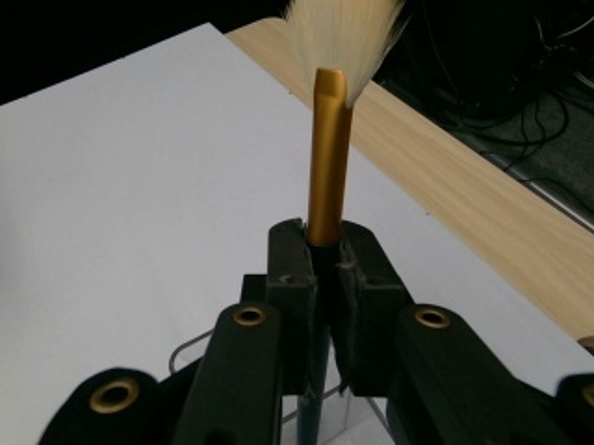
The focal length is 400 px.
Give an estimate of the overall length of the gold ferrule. 38 millimetres
